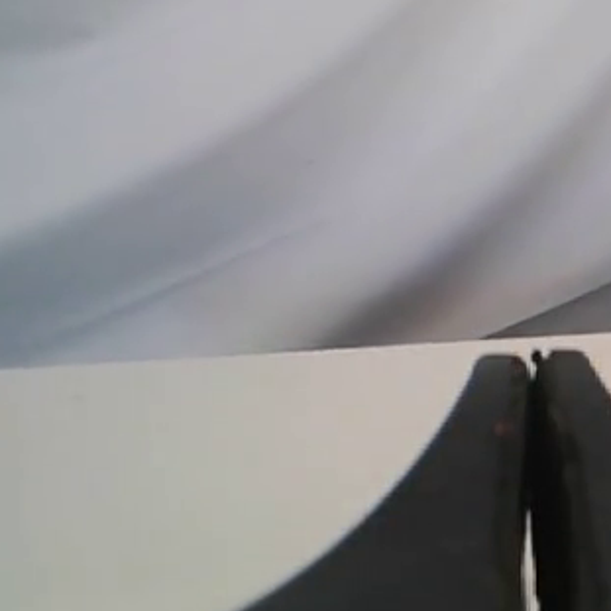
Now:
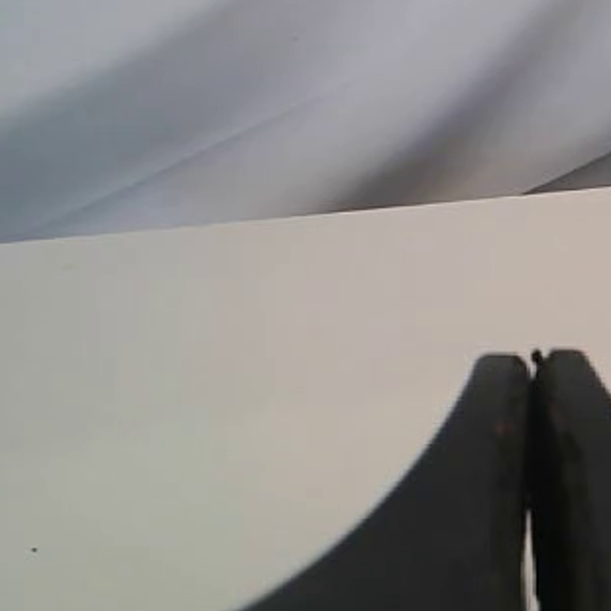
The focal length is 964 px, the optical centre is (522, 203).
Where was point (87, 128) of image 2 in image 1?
[96, 246]
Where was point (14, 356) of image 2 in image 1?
[15, 500]
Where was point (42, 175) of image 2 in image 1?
[48, 290]
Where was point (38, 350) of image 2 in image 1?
[38, 494]
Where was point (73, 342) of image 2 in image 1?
[73, 487]
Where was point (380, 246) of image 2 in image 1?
[380, 390]
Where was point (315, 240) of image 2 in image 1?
[316, 380]
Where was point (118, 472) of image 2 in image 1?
out of view
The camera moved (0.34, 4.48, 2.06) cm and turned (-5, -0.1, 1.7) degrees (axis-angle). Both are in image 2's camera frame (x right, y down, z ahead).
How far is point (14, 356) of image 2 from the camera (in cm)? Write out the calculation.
In image 1: (15, 500)
Lens distortion: too large to triangulate
Depth by eye ≈ 58.7 cm
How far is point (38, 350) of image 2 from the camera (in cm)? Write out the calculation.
In image 1: (38, 494)
Lens distortion: too large to triangulate
Depth by eye ≈ 58.9 cm
